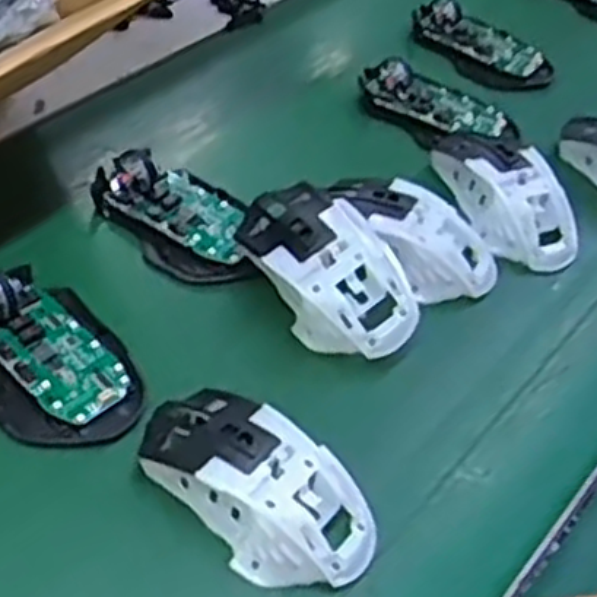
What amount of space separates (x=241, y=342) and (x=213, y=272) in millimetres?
43

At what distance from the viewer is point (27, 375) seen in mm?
472

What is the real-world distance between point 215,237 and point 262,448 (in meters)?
0.166

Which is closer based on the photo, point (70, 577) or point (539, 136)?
point (70, 577)

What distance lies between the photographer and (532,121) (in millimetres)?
686

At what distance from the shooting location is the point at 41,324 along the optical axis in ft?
1.631

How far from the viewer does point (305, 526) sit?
1.388 feet

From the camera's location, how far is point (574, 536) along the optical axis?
0.473m

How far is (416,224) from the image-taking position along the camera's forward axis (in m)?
0.557

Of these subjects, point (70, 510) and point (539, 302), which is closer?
point (70, 510)

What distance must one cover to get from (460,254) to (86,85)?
0.970 ft

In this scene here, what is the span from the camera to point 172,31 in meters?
0.720

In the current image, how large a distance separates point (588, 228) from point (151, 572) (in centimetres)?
35.3

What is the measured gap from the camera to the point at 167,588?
16.77 inches

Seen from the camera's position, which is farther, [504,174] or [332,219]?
[504,174]

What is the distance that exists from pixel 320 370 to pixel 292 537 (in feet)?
0.480

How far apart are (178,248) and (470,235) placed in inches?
6.92

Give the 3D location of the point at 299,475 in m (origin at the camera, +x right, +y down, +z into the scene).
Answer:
(0.000, 0.078, 0.437)

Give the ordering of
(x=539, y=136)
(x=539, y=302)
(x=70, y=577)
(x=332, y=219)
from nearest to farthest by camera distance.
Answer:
1. (x=70, y=577)
2. (x=332, y=219)
3. (x=539, y=302)
4. (x=539, y=136)

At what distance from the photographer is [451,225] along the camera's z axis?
569 millimetres

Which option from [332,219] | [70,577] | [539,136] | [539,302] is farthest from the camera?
[539,136]

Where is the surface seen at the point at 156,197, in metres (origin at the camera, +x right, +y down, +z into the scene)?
(-0.084, -0.060, 0.572)

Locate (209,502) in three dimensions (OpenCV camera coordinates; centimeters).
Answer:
(-4.0, 9.2, 44.2)
